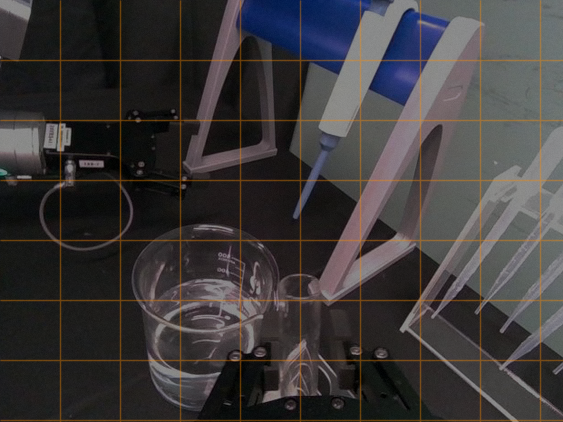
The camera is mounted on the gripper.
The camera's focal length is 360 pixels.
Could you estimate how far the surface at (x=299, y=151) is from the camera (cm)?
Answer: Roughly 113.5 centimeters from the viewpoint.
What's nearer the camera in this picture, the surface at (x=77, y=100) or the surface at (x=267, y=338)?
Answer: The surface at (x=267, y=338) is nearer.
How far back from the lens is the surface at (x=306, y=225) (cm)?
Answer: I'd say 50.1 centimeters.
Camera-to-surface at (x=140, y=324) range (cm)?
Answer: 33.2 centimeters.
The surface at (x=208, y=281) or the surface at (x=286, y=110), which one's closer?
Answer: The surface at (x=208, y=281), it seems.
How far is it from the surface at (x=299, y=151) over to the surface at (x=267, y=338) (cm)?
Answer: Close to 102.2 centimeters.
